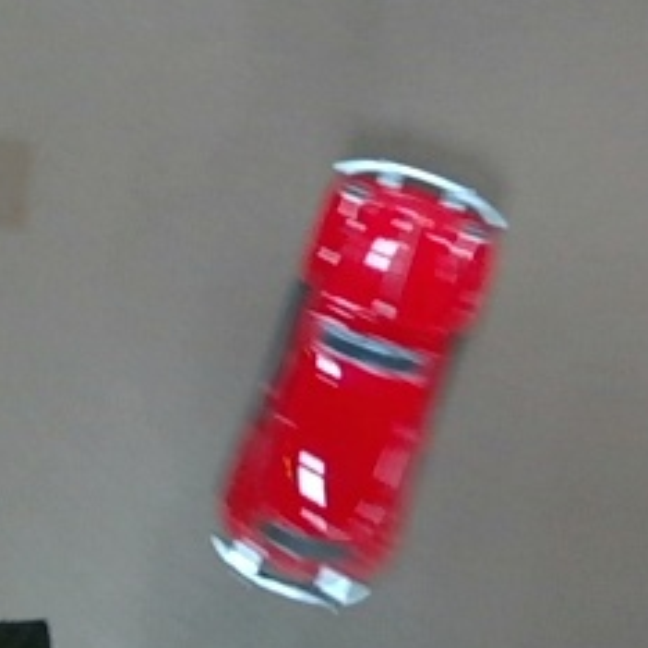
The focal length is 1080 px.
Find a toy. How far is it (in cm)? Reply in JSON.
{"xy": [358, 389], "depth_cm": 25.9}
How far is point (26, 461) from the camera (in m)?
0.28
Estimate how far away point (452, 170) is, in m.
0.28
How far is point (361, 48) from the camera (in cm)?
27.5
